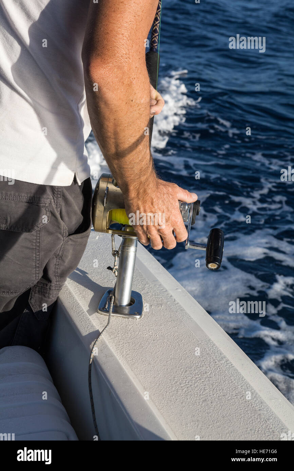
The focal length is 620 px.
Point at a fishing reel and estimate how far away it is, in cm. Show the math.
Location: (127, 249)
Opposite edges: (95, 189), (211, 269)
Span in pixels = sqrt((211 - 95)**2 + (269 - 189)**2) = 141 px
Actual span ~ 26.0 cm
Distance = focal length * actual span / span in pixels = 620 * 26.0 / 141 = 114.3 cm
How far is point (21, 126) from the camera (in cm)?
100.9
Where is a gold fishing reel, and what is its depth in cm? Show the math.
Location: (110, 208)
Opposite edges: (102, 173), (116, 233)
Span in pixels = sqrt((116 - 102)**2 + (233 - 173)**2) = 62 px
Actual span ~ 11.2 cm
Distance = focal length * actual span / span in pixels = 620 * 11.2 / 62 = 112.0 cm
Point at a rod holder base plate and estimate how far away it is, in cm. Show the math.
Location: (122, 309)
Opposite edges: (98, 305), (143, 307)
Span in pixels = sqrt((143 - 98)**2 + (307 - 305)**2) = 45 px
Actual span ~ 8.7 cm
Distance = focal length * actual span / span in pixels = 620 * 8.7 / 45 = 119.9 cm
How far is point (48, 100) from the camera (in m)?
1.01
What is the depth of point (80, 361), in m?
1.13
